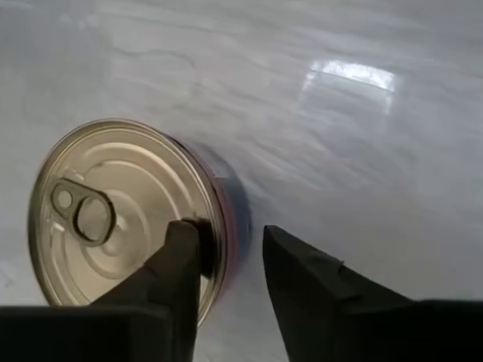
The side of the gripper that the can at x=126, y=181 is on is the left.
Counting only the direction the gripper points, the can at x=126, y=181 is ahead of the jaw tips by 1.7cm.
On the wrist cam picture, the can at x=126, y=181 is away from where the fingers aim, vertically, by 1.3cm up.
